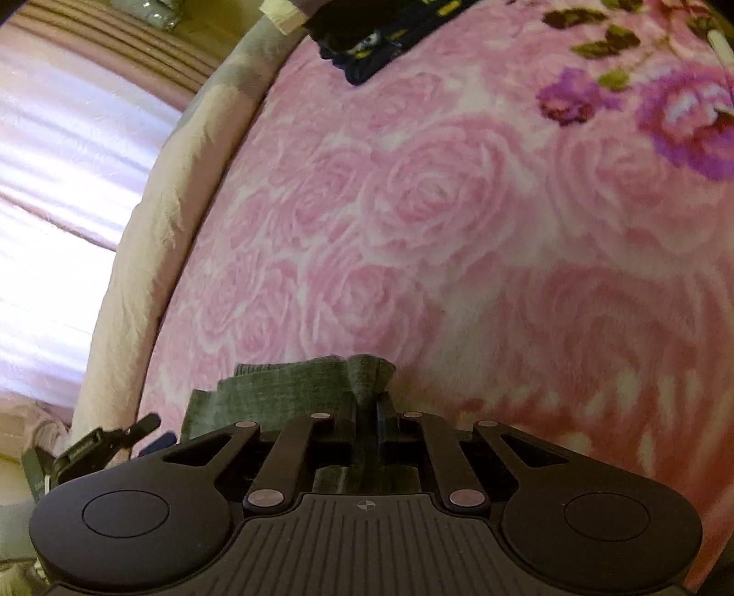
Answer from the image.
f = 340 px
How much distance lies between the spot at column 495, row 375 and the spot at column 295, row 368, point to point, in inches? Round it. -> 4 in.
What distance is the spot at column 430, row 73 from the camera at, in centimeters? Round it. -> 25 cm.
